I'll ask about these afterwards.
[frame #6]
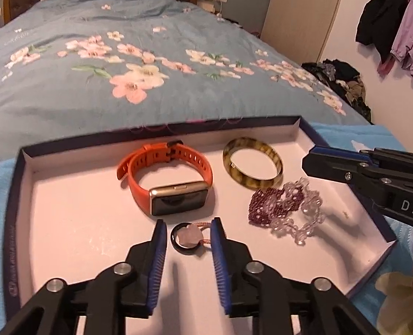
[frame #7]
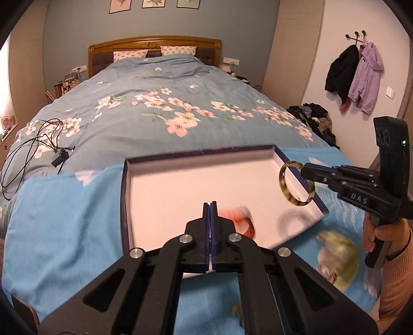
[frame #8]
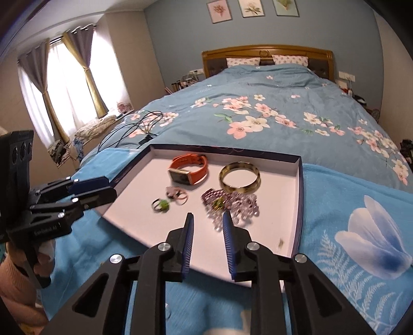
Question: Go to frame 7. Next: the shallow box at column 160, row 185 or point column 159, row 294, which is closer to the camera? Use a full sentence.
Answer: From the camera's viewpoint, the closer of the shallow box at column 160, row 185 and point column 159, row 294 is point column 159, row 294.

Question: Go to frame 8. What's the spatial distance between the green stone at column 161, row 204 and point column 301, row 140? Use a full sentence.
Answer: The actual distance between the green stone at column 161, row 204 and point column 301, row 140 is close to 41.6 cm.

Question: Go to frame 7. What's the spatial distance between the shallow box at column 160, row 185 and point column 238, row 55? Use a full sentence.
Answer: The 3D distance between the shallow box at column 160, row 185 and point column 238, row 55 comes to 243.6 cm.

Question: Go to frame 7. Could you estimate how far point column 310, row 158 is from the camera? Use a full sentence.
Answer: The estimated depth of point column 310, row 158 from the camera is 36.3 cm.

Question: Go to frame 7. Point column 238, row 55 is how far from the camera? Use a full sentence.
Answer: The range from the camera to point column 238, row 55 is 192.5 cm.

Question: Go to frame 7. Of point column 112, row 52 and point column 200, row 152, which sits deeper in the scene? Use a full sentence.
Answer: Between point column 112, row 52 and point column 200, row 152, the object deeper in the scene is point column 112, row 52.

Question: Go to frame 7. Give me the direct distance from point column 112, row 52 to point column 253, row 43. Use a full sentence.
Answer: The actual distance between point column 112, row 52 and point column 253, row 43 is close to 199.2 cm.

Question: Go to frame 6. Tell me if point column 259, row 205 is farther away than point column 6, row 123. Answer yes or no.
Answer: no

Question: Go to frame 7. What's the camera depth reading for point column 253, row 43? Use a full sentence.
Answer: The scene depth at point column 253, row 43 is 179.6 cm.

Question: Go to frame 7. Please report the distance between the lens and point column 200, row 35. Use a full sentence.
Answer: Seen from the camera, point column 200, row 35 lies at a depth of 159.0 cm.

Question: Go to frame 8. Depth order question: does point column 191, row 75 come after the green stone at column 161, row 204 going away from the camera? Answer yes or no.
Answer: yes

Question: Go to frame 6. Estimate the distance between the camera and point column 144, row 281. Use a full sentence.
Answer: From the lens, point column 144, row 281 is about 7.3 cm away.

